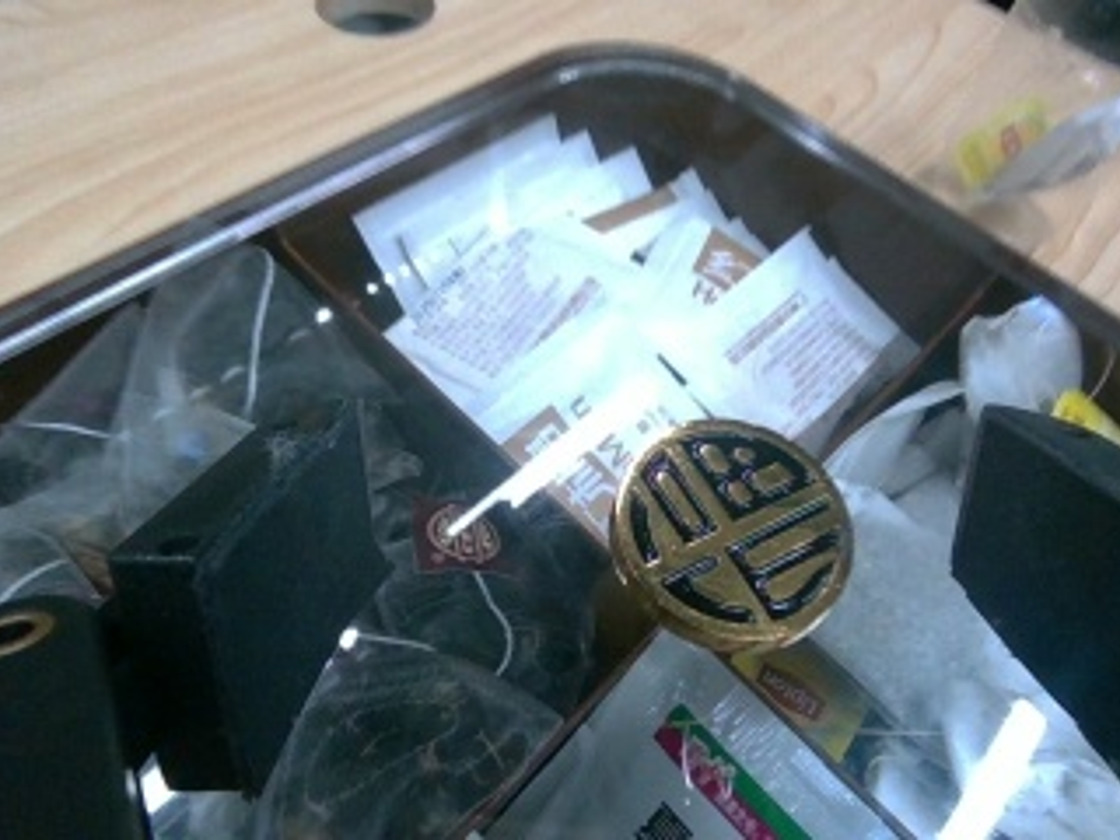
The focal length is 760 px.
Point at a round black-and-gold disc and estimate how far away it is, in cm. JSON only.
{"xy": [733, 526], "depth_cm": 10.1}
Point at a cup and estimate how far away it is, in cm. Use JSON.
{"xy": [1104, 61], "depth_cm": 23.2}
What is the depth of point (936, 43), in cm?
35.5
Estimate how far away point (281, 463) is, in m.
0.08
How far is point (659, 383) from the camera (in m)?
0.18
